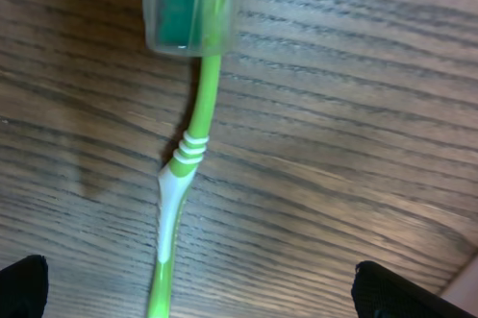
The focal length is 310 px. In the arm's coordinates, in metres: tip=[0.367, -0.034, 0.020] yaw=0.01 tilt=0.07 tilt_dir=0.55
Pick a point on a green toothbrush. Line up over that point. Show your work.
Green toothbrush: pixel (194, 10)
Spot straight below the gripper: (196, 219)
Error right in the image ~ 0.000 m
Error up in the image ~ 0.073 m
Image right, in the arm's axes = (cos(yaw), sin(yaw)) = (cos(0.01), sin(0.01)) = (1.000, 0.010)
Image up, in the arm's axes = (-sin(yaw), cos(yaw)) = (-0.010, 1.000)
Move = error right * image right + error up * image up = 0.000 * (1.000, 0.010) + 0.073 * (-0.010, 1.000) = (-0.001, 0.073) m
Goal = tip + move = (0.367, -0.034) + (-0.001, 0.073) = (0.366, 0.039) m
Distance to move = sqrt((-0.001)**2 + 0.073**2) = 0.073 m
Lined up before the move (within 0.02 m)? 0.073 >= 0.02, so no
